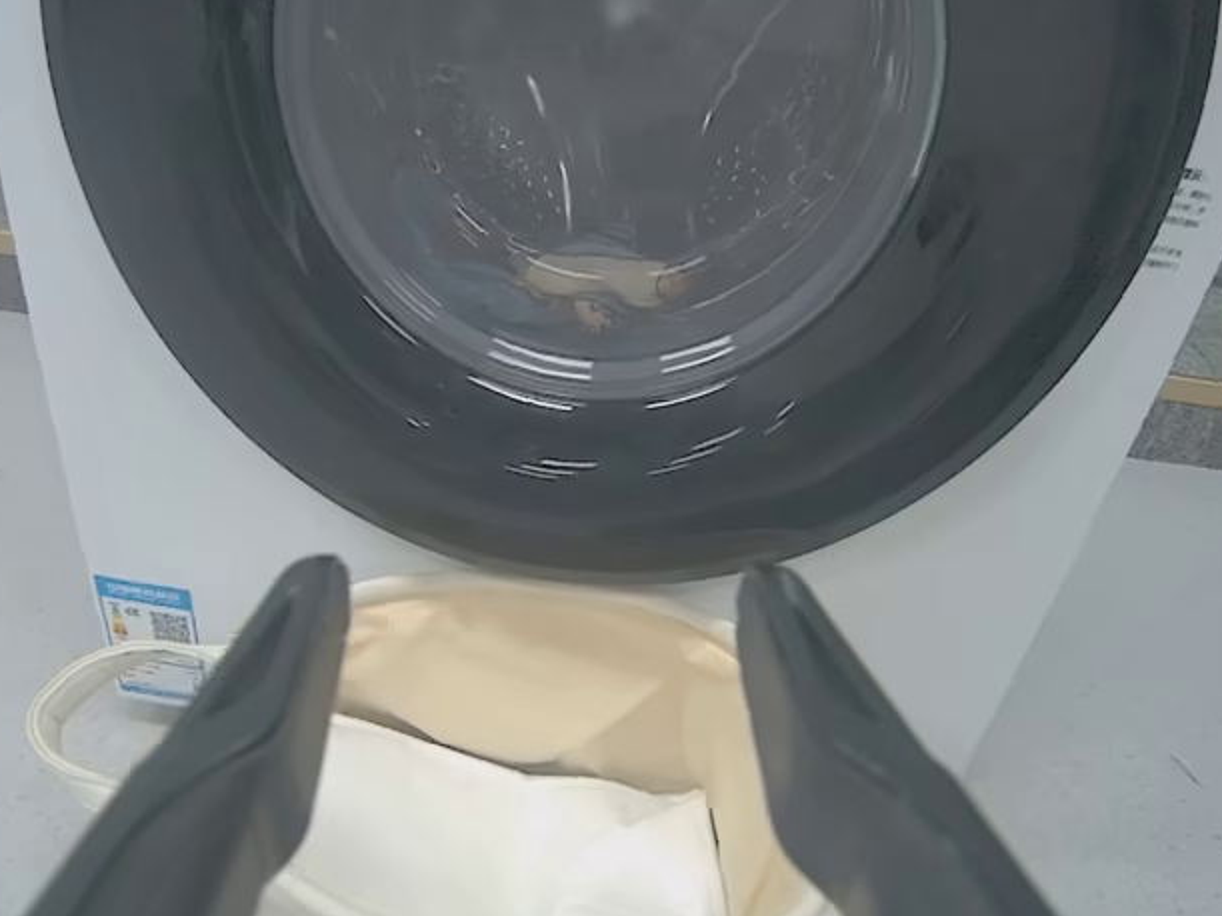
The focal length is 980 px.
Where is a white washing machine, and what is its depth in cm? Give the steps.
Location: (635, 141)
Endpoints: (23, 274), (1213, 274)
Size in the image = 1213 - 23 = 1190 px
Actual size ≈ 59.4 cm
Distance from the camera = focal length × actual size / size in the image = 980 × 59.4 / 1190 = 48.9 cm
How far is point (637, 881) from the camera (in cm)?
56.4
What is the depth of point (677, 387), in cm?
52.7
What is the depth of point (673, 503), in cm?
51.8
